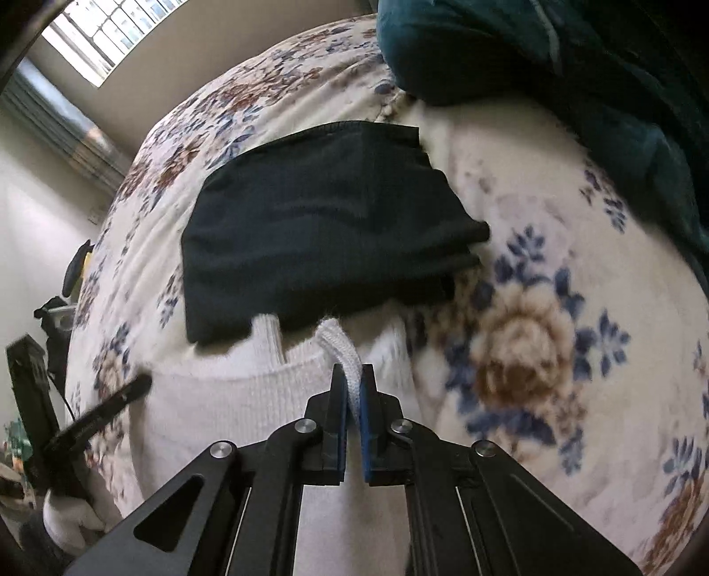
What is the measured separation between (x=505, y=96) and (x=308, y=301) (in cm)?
34.5

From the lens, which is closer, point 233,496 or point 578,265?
point 233,496

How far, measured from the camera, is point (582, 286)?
0.526ft

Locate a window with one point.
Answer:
(106, 31)

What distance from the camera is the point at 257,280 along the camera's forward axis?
0.694 ft

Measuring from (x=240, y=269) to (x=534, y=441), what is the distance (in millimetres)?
267

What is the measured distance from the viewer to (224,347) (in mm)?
227

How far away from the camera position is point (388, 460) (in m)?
0.066

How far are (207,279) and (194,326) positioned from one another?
0.159 feet

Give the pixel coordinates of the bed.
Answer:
(517, 340)

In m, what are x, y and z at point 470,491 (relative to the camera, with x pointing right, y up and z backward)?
(0.031, -0.050, -0.054)

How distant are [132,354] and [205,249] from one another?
214 millimetres

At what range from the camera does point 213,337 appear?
0.751ft

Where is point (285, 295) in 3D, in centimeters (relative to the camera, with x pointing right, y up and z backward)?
(-4.9, 0.4, -20.2)

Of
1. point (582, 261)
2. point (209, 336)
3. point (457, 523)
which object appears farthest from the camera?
point (209, 336)

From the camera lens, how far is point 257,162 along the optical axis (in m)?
0.259

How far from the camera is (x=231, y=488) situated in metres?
0.053

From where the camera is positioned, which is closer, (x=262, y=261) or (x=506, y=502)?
(x=506, y=502)

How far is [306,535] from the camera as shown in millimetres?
135
